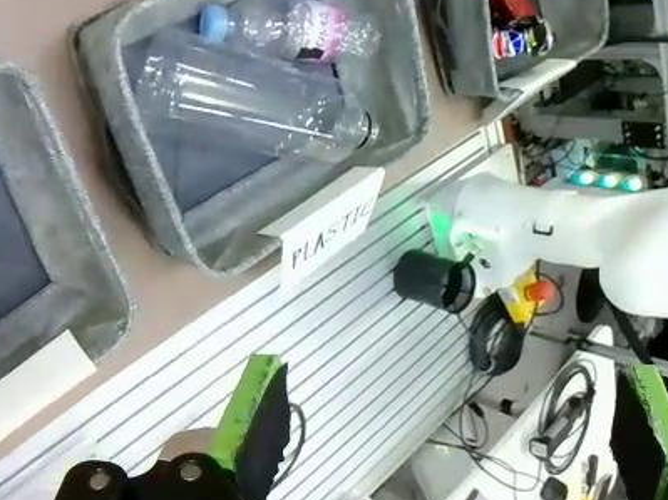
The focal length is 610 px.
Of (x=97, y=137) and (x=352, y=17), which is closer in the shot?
(x=97, y=137)

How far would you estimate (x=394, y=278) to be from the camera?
3.077ft

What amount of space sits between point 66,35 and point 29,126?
94 mm

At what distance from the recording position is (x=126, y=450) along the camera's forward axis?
699 millimetres

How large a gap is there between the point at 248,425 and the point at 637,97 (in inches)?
94.02

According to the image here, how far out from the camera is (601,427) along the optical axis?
1290mm

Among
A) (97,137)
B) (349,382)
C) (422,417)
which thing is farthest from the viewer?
(422,417)

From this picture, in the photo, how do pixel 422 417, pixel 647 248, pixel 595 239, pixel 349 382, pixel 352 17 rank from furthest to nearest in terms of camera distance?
1. pixel 422 417
2. pixel 349 382
3. pixel 595 239
4. pixel 647 248
5. pixel 352 17

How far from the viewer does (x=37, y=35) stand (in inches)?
16.70

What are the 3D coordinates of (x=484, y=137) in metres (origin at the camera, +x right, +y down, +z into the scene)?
(0.256, -0.192, 1.003)

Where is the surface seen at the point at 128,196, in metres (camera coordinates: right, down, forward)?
(-0.178, -0.044, 0.503)

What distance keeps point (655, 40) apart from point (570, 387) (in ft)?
3.601

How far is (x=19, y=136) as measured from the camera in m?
0.404

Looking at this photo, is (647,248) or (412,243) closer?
(647,248)

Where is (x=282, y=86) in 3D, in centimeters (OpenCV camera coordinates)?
(-5.2, -15.7, 57.1)

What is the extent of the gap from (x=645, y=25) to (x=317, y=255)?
5.457ft

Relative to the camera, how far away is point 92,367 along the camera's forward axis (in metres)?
0.417

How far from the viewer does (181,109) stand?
0.511 meters

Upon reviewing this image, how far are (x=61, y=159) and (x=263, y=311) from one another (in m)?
0.459

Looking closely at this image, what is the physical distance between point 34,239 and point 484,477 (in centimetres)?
87.6

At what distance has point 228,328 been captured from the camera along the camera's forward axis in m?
0.767

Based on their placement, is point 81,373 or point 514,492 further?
point 514,492

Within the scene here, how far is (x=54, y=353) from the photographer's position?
1.376ft
